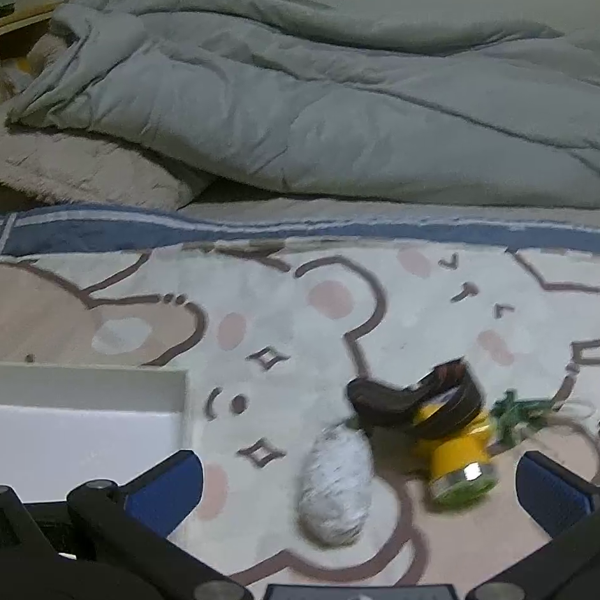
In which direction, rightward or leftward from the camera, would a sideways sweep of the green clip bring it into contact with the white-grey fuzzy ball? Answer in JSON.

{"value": "leftward"}

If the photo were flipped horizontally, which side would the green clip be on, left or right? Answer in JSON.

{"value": "left"}

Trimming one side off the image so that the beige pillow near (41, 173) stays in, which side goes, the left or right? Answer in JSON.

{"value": "right"}

